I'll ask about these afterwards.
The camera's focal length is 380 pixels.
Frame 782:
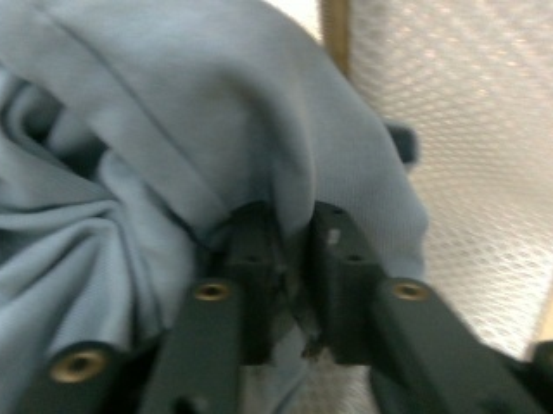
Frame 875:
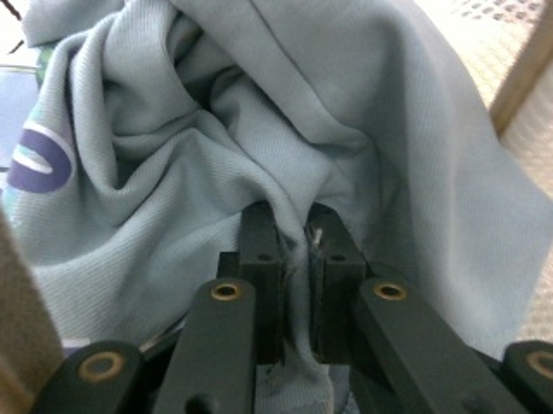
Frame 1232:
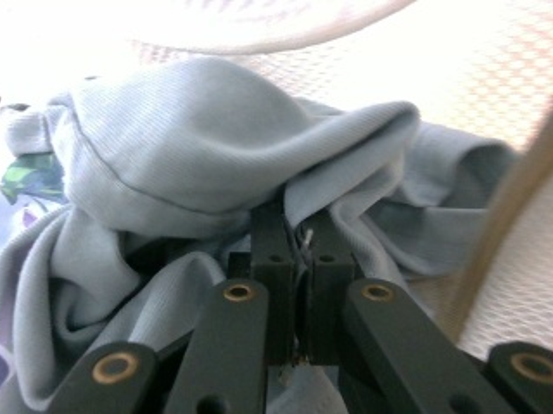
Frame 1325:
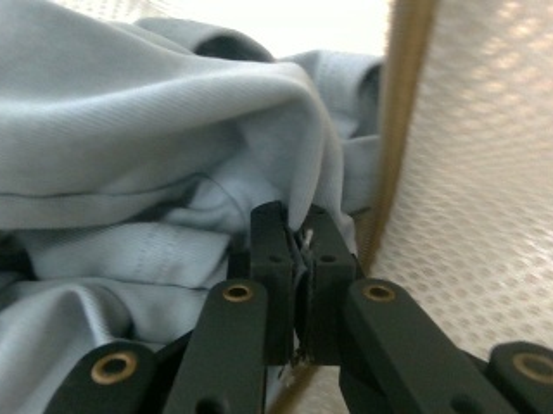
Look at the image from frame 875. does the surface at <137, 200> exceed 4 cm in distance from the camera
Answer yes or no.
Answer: yes
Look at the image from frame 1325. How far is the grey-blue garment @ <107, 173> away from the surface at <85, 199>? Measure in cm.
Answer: 0.9 cm
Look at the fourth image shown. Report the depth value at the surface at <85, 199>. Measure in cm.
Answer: 8.5 cm
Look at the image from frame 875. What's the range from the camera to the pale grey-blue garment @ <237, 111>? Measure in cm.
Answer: 9.9 cm
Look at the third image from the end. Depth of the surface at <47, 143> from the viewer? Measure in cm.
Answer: 8.9 cm
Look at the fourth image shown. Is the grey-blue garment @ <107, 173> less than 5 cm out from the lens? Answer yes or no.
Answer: no
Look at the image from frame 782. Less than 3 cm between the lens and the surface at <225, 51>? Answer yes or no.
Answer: no
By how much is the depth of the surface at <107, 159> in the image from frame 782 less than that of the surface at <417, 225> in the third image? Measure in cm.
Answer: 3.5 cm
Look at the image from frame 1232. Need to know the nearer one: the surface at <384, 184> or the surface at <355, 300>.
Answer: the surface at <355, 300>
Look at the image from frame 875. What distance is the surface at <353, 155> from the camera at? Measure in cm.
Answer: 10.0 cm
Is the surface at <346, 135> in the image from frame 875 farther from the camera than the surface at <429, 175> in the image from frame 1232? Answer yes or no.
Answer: no
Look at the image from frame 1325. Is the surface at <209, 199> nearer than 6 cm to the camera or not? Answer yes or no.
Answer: no
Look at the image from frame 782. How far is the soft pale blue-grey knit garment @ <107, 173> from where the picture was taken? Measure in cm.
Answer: 9.3 cm
